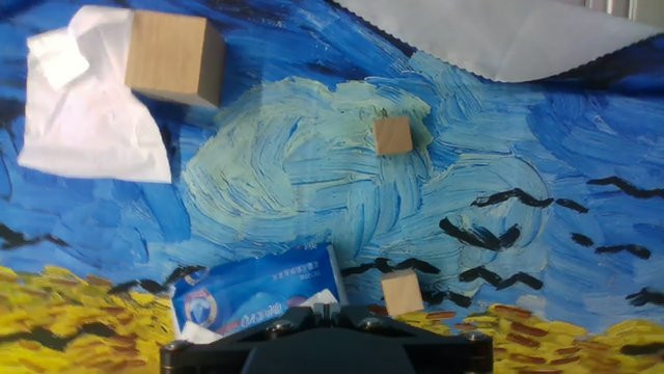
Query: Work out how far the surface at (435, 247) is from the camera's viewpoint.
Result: ~0.419 m.
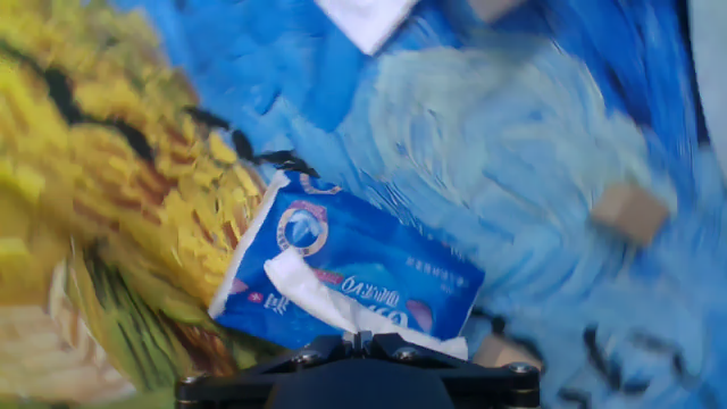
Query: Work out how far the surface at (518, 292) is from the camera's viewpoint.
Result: ~0.353 m.
